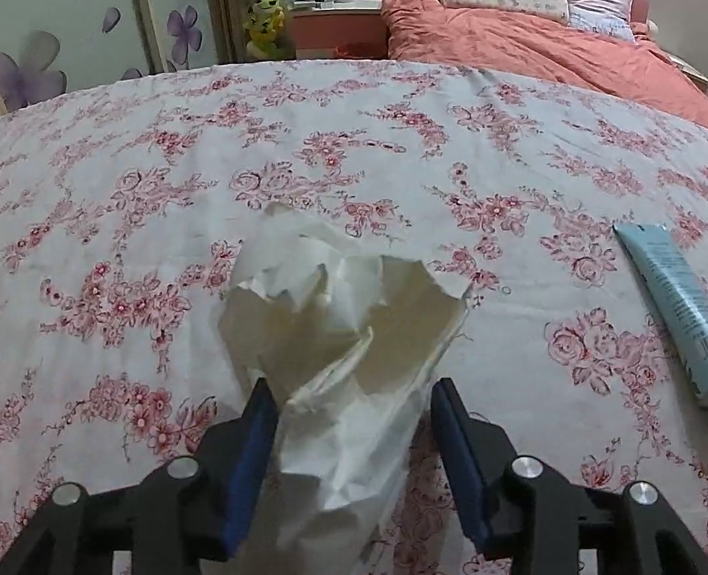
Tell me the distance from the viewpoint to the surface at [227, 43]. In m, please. 1.863
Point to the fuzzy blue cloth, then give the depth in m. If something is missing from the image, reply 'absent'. absent
